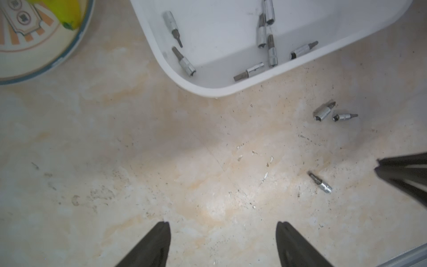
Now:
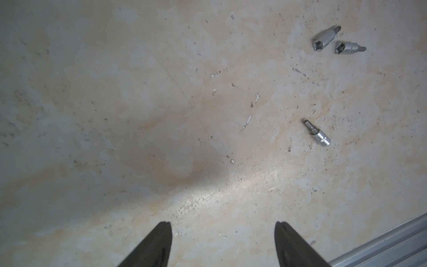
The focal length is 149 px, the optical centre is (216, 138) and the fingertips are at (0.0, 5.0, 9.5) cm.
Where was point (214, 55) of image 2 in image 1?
[239, 133]
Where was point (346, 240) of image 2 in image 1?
out of view
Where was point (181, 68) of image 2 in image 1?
[216, 145]
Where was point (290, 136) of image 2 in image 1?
[299, 185]
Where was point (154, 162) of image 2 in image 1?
[198, 210]
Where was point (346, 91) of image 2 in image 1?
[344, 147]
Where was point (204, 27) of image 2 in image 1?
[231, 115]
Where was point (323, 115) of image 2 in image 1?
[325, 167]
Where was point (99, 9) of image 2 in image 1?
[163, 114]
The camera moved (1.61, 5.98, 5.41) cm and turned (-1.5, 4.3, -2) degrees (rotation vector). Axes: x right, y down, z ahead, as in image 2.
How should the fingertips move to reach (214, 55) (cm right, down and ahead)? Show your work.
Match in image 1: (239, 133)
Lens distortion: small
Corrected for the turn = (239, 133) rotated by (1.5, -4.3, 2) degrees = (228, 130)
Shift in y = 130 - 55 = 75 px
Pixels from centre = 130 - 138 = -8 px
Depth = (focal length × move down - pixels from centre × move ahead) / shift = (149 × 5.98 - (-8) × 5.41) / 75 = (891.02 - (-43.28)) / 75 = 934.3 / 75 = 12.5 cm
Right of the camera ≈ -0.2 cm
Down from the camera ≈ -6.5 cm
From the fingertips = (right, down, depth) - fingertips = (-0.2, -6.5, 12.5) - (0.0, 5.0, 9.5) = (-0.2, -11.5, 3.0) cm
Between the fingers? no
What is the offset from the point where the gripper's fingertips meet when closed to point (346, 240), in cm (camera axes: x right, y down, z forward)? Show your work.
Match in image 1: out of view, so can't triangulate
Depth ≈ 18.7 cm
Right of the camera ≈ 16.3 cm
Down from the camera ≈ 12.0 cm
From the fingertips = (right, down, depth) - fingertips = (16.3, 12.0, 18.7) - (0.0, 5.0, 9.5) = (16.3, 7.0, 9.2) cm
Between the fingers? no
